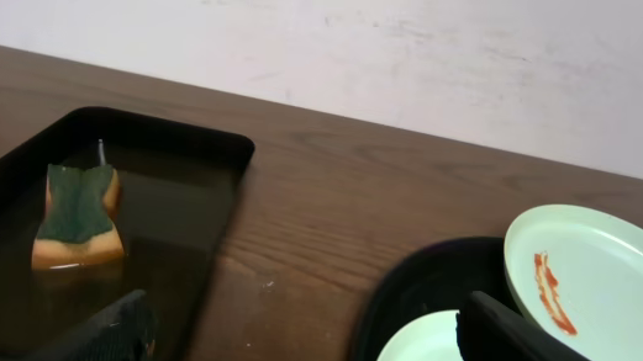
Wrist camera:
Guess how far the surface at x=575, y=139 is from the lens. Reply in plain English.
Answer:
Relative to the camera, the surface at x=575, y=139 sits at a depth of 62.2 cm.
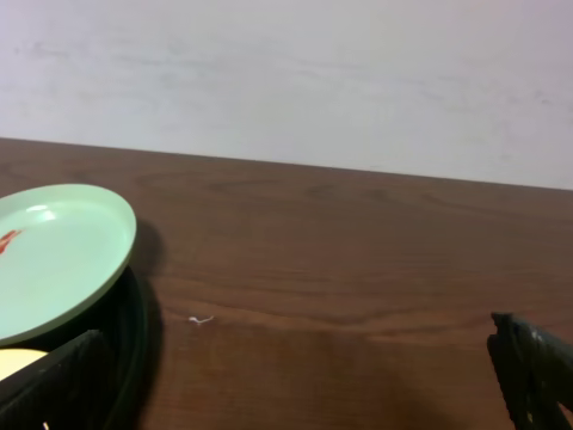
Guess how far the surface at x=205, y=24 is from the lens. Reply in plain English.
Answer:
Relative to the camera, the surface at x=205, y=24 sits at a depth of 52.9 cm.
